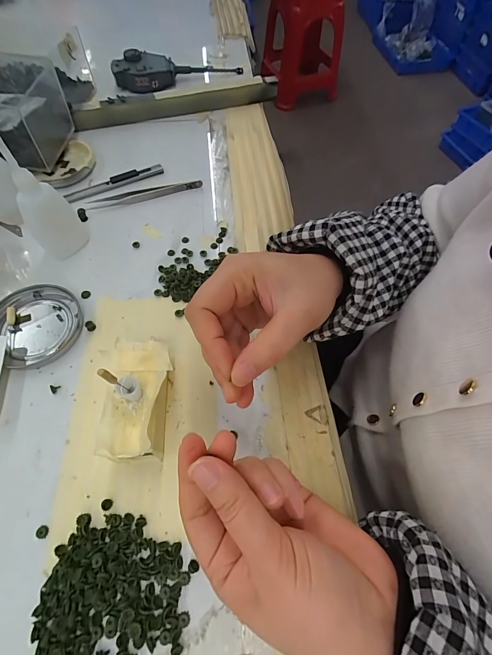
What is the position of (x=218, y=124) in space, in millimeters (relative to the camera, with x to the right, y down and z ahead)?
(-37, -275, 430)

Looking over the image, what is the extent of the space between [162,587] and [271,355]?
15.6 centimetres

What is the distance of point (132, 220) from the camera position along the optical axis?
0.34 metres

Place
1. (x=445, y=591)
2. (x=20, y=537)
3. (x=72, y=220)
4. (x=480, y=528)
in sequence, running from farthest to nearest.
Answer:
(x=72, y=220) → (x=20, y=537) → (x=480, y=528) → (x=445, y=591)

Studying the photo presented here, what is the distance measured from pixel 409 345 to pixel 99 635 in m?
0.27

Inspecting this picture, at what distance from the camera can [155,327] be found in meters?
0.28

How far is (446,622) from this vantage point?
0.413 feet

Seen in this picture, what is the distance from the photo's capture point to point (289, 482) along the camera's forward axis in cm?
17.5

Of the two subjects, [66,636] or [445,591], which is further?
[66,636]

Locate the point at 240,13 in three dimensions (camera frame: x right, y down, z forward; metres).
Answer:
(-0.012, -0.637, 0.644)

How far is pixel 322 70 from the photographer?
6.137ft

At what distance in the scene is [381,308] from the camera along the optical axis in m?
0.25

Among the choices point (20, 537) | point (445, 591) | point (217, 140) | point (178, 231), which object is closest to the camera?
point (445, 591)

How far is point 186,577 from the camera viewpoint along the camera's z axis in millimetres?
195

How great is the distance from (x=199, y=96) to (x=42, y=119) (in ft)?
0.64

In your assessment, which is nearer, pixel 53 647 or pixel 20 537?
pixel 53 647

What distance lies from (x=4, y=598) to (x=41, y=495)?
2.14 inches

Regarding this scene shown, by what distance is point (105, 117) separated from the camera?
0.41 metres

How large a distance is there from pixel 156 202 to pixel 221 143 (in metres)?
0.13

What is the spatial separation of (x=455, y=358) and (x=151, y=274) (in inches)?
10.21

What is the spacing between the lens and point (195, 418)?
24.4 centimetres

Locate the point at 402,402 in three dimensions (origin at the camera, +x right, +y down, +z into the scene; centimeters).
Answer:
(11.6, 5.6, 23.7)
